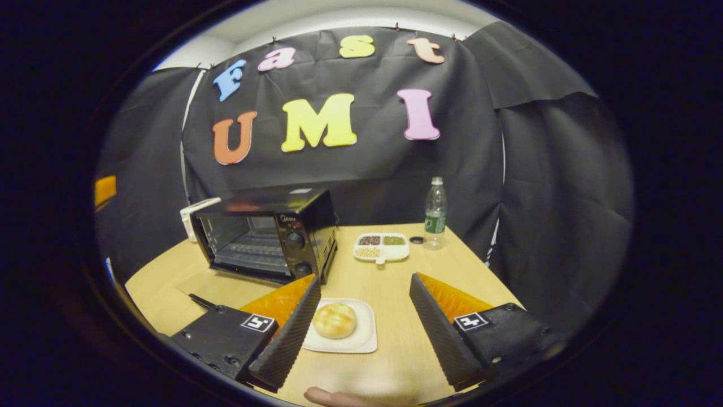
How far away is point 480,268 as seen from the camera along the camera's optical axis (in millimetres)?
358

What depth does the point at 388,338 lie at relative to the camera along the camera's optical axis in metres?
0.212

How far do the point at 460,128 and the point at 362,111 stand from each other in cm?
47.1

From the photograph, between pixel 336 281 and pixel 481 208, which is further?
pixel 481 208

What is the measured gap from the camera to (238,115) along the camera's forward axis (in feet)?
2.208

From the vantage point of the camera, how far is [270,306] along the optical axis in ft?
0.285

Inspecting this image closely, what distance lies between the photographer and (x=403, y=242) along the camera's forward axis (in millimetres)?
533

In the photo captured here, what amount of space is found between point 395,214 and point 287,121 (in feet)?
2.372

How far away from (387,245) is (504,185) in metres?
0.700

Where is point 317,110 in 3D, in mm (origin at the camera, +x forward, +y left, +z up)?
(710, 215, 510)

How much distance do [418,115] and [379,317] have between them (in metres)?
0.839

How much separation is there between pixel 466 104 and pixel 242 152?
117.2 cm

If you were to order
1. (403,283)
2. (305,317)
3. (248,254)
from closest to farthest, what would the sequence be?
(305,317), (403,283), (248,254)

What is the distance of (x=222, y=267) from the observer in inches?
14.03

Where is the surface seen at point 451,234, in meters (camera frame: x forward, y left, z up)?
(0.568, -0.305, -0.108)

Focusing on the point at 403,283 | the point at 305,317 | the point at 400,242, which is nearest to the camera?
the point at 305,317

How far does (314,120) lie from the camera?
722 millimetres

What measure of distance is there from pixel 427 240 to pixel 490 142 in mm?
673

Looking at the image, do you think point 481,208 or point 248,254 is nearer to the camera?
point 248,254

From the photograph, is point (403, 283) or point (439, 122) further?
point (439, 122)

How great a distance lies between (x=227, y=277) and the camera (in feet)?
1.184

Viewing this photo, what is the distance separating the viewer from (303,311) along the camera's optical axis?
96 millimetres

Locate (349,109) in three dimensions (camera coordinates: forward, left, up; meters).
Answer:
(0.706, 0.060, 0.501)
